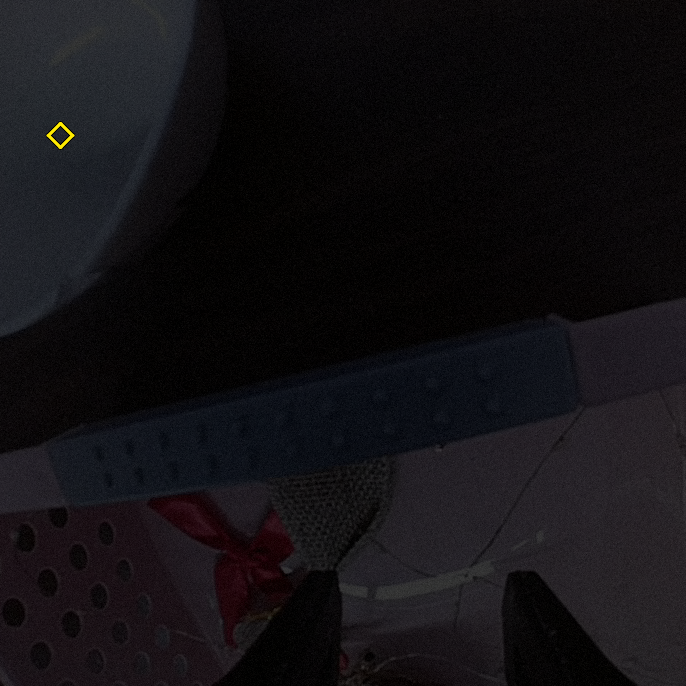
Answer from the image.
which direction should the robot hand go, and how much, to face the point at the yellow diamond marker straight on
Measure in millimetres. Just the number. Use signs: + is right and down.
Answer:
(-113, -97)
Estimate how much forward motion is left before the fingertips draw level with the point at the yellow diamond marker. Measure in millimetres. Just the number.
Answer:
70
